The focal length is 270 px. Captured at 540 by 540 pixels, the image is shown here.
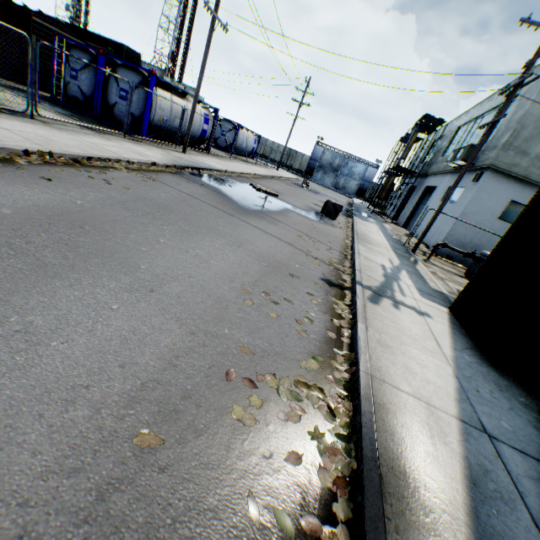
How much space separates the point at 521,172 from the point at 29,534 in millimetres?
18694

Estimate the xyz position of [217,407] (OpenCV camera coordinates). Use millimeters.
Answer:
(-445, 1157, 2279)

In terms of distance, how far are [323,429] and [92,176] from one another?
7.02 metres

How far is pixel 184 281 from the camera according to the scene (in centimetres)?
381

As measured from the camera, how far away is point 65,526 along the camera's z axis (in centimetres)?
138

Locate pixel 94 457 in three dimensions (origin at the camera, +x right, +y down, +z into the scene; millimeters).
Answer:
(-1085, 1163, 1673)

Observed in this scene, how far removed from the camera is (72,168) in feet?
20.9

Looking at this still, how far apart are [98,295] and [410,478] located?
132 inches

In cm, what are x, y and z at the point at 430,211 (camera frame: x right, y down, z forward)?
(1135, -414, 1906)

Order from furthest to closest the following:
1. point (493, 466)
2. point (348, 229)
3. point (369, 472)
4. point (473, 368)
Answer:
1. point (348, 229)
2. point (473, 368)
3. point (493, 466)
4. point (369, 472)

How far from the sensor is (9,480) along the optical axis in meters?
1.45

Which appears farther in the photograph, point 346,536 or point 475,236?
point 475,236

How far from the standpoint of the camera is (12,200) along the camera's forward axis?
13.3ft

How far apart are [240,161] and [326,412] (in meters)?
24.7

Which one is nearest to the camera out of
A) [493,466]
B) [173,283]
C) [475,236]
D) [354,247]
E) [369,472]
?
[369,472]

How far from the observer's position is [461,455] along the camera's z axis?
8.31ft

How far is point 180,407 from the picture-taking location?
2.16 metres

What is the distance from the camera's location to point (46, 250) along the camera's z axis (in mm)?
3307

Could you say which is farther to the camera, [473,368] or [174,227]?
[174,227]

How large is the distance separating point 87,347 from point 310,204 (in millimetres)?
15707

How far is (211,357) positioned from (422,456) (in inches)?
82.5

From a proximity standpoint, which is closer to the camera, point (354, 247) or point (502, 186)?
point (354, 247)

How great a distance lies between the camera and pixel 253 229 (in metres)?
7.41
